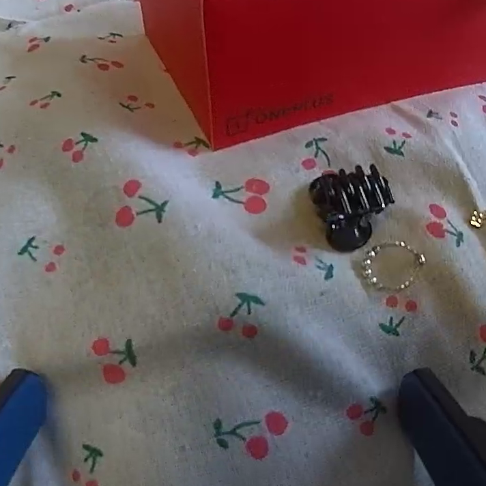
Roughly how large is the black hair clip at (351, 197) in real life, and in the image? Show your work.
Physical size: about 2.2 cm
Opposite edges: (341, 170), (369, 240)
Apparent size = sqrt((369 - 341)^2 + (240 - 170)^2) = 75 px
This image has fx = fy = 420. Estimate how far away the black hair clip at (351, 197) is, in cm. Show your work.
Distance = focal length * physical size / apparent size = 420 * 2.2 / 75 = 12.3 cm
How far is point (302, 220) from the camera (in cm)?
12.3
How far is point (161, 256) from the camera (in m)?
0.12
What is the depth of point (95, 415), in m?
0.10
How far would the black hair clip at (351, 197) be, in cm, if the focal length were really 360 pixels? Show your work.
Distance = focal length * physical size / apparent size = 360 * 2.2 / 75 = 10.6 cm
